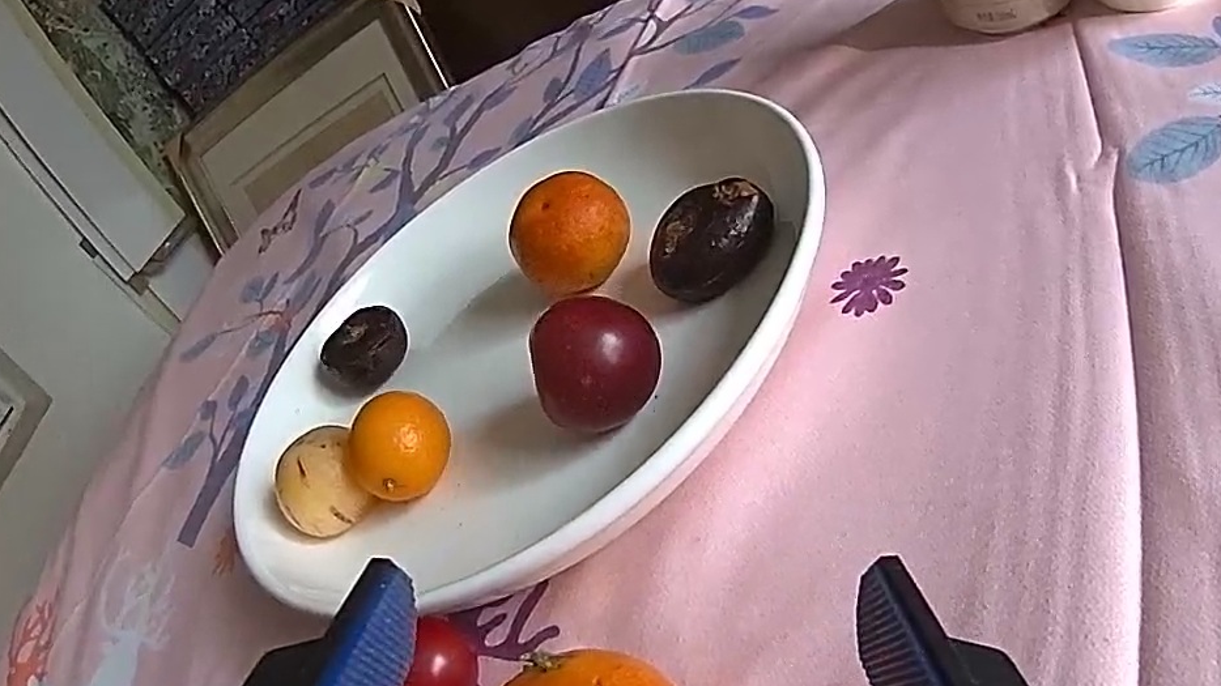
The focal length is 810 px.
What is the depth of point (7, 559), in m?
0.989
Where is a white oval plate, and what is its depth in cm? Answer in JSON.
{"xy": [528, 498], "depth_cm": 24.9}
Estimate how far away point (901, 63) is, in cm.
32.4
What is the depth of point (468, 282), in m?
0.369
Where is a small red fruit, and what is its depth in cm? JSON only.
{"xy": [594, 350], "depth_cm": 23.3}
